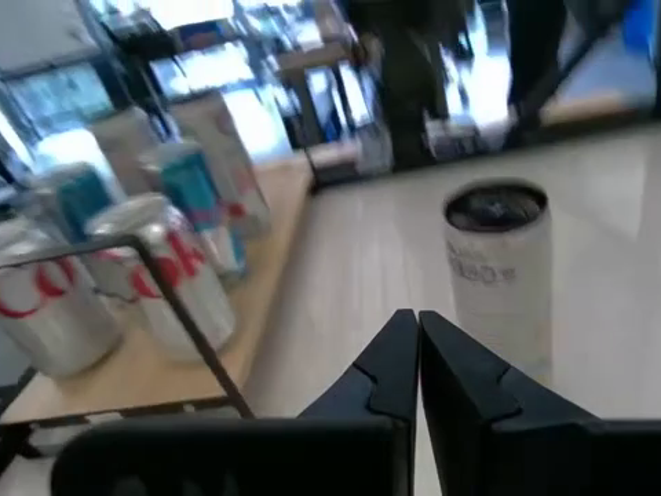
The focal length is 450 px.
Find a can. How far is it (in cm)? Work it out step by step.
Pixel: (495, 277)
Edge pixels: (452, 282), (551, 282)
Apparent size = 551 - 452 = 99 px
Physical size ≈ 5.3 cm
Depth = focal length · physical size / apparent size = 450 · 5.3 / 99 = 24.1 cm
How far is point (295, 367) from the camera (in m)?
0.391
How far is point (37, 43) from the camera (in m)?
3.497
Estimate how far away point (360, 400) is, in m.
0.063
